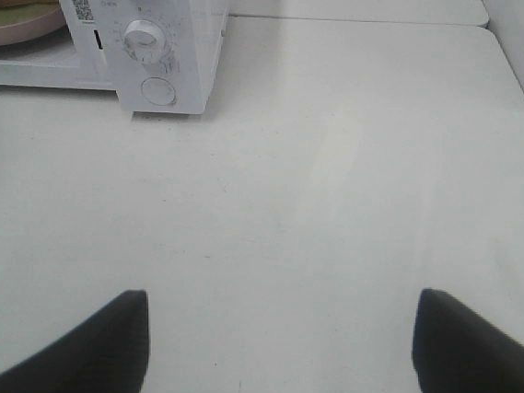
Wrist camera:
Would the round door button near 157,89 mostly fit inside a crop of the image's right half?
no
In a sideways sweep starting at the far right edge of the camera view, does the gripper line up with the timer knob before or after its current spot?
after
